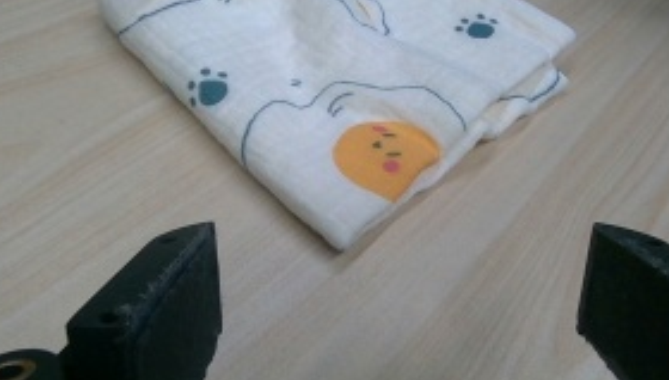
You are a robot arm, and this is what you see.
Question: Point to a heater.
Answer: Heater not visible

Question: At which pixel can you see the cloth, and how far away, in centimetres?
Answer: (328, 68), 19.4 centimeters

